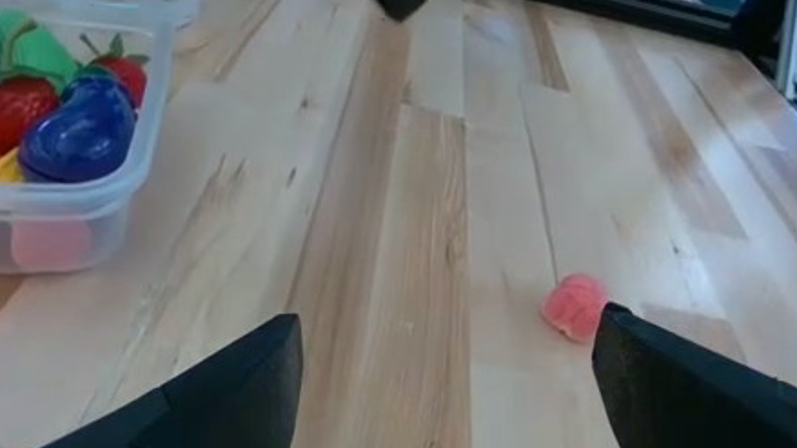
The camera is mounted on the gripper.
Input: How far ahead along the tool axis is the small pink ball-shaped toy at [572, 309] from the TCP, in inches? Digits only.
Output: 5.2
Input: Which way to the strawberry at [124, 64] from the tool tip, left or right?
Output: left
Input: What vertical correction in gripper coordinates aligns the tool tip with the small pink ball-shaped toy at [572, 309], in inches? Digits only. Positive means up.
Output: -2.4
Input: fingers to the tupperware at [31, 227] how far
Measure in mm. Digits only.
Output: 165
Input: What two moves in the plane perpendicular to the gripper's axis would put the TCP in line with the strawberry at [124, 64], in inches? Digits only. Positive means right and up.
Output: [-5.2, 1.5]
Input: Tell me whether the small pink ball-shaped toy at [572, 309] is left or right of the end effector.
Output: right
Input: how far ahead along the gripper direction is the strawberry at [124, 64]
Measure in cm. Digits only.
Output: 17.8
